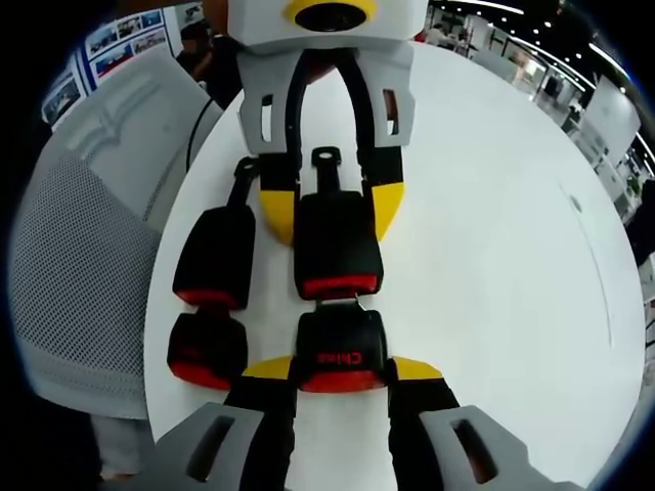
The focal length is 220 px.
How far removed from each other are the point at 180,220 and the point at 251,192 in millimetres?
81

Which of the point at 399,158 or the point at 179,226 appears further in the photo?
the point at 179,226

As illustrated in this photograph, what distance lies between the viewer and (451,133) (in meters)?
0.241

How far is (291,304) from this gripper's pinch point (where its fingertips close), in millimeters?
47

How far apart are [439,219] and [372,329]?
0.121 meters

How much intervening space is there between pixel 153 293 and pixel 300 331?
0.149m

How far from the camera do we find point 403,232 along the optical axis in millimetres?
169

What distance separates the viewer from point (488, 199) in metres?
0.188

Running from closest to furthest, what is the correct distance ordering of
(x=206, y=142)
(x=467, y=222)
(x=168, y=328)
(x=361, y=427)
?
(x=361, y=427) < (x=168, y=328) < (x=467, y=222) < (x=206, y=142)

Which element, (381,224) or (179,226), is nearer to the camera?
(381,224)

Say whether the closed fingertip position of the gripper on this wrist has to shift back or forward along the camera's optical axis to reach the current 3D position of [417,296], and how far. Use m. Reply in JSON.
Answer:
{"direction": "forward", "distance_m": 0.021}

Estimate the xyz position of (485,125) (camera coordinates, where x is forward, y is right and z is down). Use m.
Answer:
(0.270, 0.275, -0.234)

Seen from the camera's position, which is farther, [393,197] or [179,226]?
[179,226]

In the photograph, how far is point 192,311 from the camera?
140 mm

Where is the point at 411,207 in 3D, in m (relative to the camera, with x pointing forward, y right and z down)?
(0.180, 0.068, -0.042)

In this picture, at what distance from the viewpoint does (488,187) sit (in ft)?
0.645

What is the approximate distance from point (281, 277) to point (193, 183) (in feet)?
0.531

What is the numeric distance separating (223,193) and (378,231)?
152 millimetres

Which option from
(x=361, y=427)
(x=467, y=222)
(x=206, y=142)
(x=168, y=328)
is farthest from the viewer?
(x=206, y=142)

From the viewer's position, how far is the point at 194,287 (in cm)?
11.5

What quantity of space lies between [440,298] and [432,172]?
13.3cm

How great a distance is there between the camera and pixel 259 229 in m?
0.170

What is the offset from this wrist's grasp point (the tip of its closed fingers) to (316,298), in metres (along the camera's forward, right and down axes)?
(0.006, -0.015, -0.035)

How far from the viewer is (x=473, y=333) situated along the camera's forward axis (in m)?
0.132

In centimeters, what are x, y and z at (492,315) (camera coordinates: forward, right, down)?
(13.7, 12.8, 5.0)

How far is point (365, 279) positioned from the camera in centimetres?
12.2

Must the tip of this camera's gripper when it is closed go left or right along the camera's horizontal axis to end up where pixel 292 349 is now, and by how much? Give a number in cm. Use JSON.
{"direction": "left", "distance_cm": 3.2}
